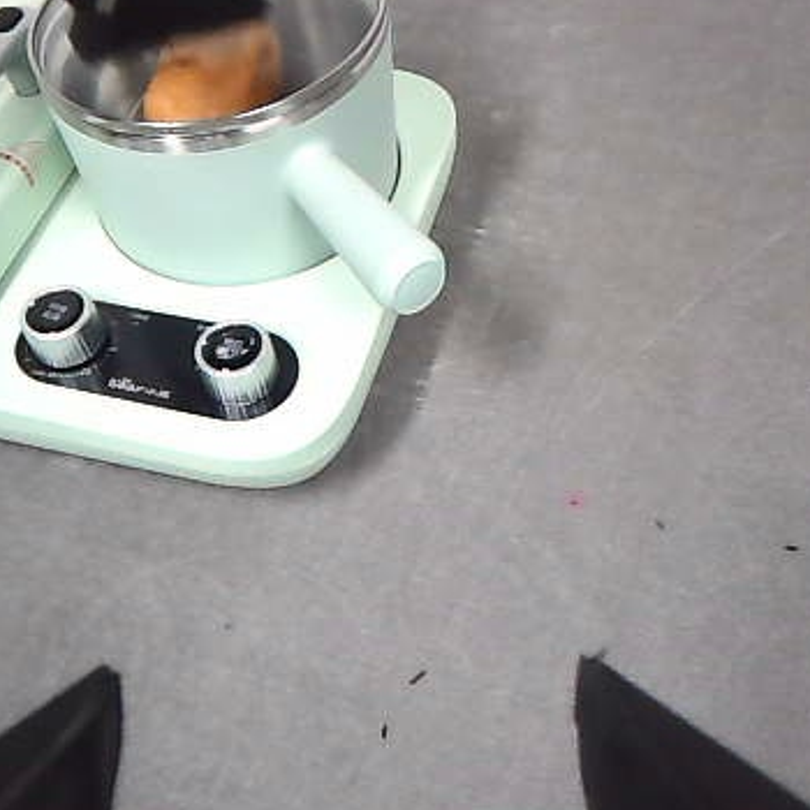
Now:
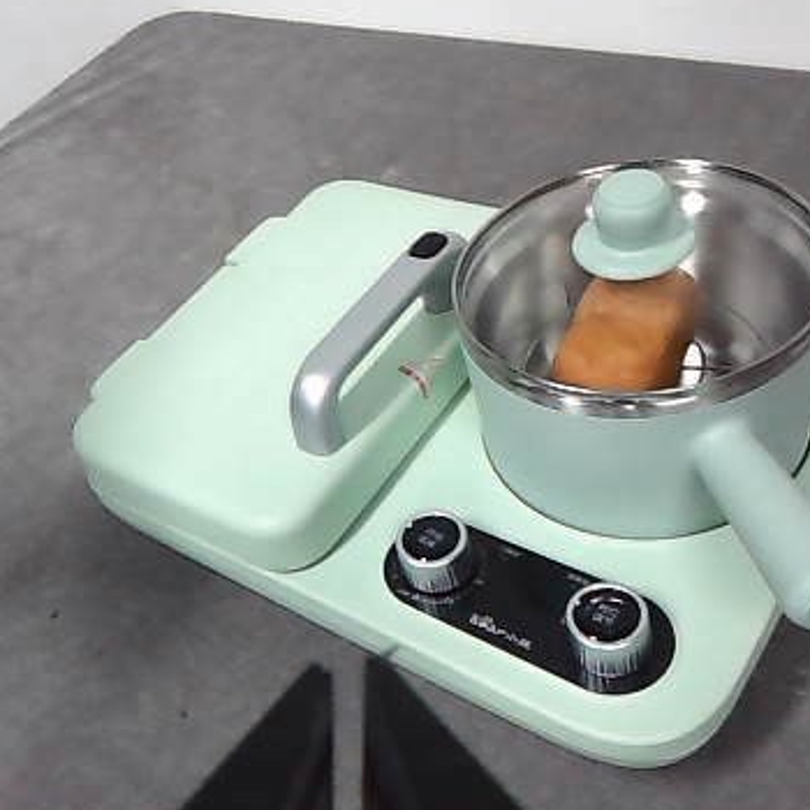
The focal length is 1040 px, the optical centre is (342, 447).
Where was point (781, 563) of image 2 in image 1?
[366, 255]
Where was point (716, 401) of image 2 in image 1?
[296, 121]
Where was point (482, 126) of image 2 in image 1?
out of view
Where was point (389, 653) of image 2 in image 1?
[39, 440]
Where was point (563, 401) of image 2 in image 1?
[162, 142]
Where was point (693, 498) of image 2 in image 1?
[295, 229]
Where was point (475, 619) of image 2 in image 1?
[113, 382]
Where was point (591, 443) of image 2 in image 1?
[193, 182]
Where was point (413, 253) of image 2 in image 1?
out of view
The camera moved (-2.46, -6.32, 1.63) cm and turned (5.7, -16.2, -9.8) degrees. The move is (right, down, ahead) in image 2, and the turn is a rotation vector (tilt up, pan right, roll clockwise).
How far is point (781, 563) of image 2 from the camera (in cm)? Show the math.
In image 1: (366, 255)
Lens distortion: small
Without the rotation = (366, 255) rotated by (-5.7, 16.2, 9.8) degrees = (692, 386)
Shift in y = 386 - 563 = -177 px
Pixels from centre = 386 - 447 = -61 px
Depth = (focal length · move down - pixels from centre · move ahead) / shift = (1040 · (-6.32) - (-61) · 1.63) / (-177) = (-6572.8 - (-99.43)) / (-177) = -6473.37 / (-177) = 36.6 cm
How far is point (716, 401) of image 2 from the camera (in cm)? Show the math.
In image 1: (296, 121)
Lens distortion: small
Without the rotation = (296, 121) rotated by (-5.7, 16.2, 9.8) degrees = (640, 245)
Shift in y = 245 - 401 = -156 px
Pixels from centre = 245 - 447 = -202 px
Depth = (focal length · move down - pixels from centre · move ahead) / shift = (1040 · (-6.32) - (-202) · 1.63) / (-156) = (-6572.8 - (-329.26)) / (-156) = -6243.54 / (-156) = 40.0 cm
